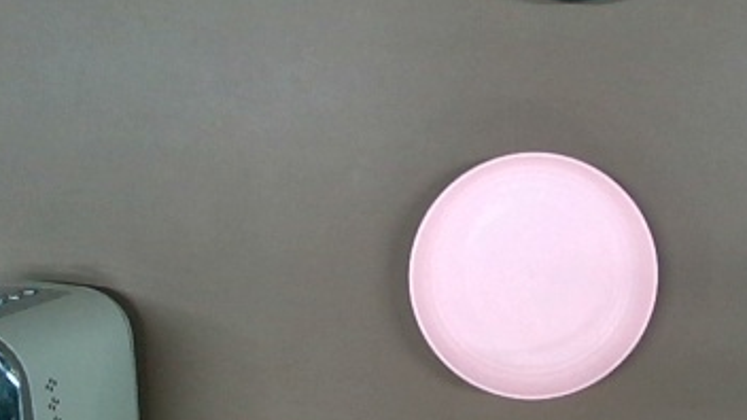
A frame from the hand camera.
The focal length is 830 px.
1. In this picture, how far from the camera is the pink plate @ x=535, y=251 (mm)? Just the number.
677
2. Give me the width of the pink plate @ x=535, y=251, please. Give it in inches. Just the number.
7.8
